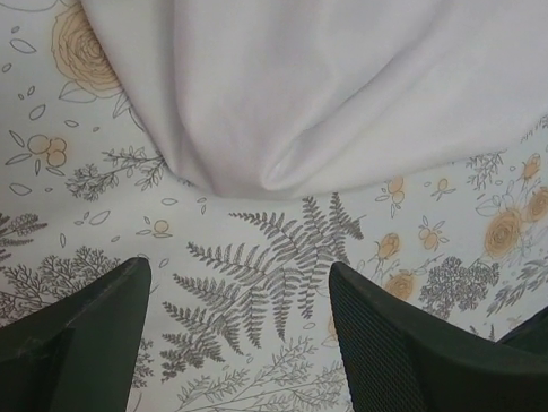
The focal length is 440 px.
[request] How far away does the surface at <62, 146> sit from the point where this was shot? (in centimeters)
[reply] Roughly 20 centimeters
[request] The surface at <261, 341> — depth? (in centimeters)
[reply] Roughly 29 centimeters
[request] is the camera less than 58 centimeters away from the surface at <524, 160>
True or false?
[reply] True
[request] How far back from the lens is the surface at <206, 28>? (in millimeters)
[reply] Roughly 193 millimeters
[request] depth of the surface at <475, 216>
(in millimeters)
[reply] Roughly 344 millimeters
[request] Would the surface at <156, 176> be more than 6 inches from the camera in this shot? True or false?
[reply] True
